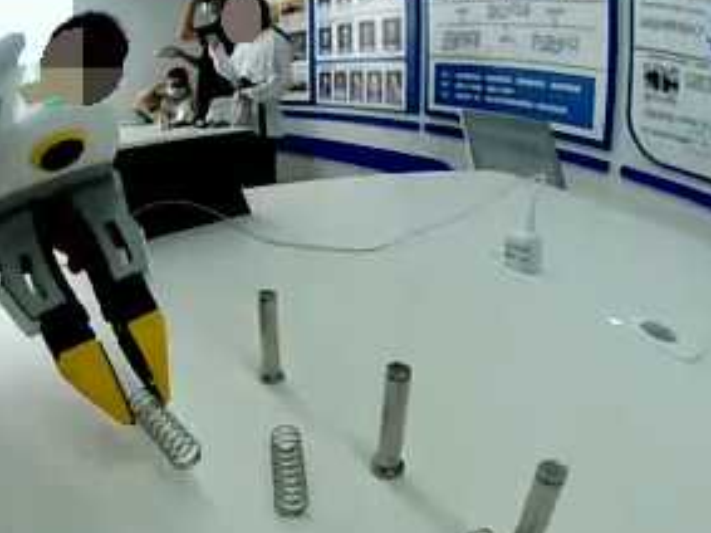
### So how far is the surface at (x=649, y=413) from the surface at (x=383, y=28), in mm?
Estimated: 3233mm.

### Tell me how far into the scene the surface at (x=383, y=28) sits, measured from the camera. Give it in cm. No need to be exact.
It's roughly 312cm from the lens.

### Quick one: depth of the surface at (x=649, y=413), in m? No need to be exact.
Its depth is about 0.31m.

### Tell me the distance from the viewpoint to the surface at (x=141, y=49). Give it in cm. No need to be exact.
Roughly 414cm from the viewpoint.

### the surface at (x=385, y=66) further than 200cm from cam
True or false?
True.

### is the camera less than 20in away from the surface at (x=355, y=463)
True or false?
True.

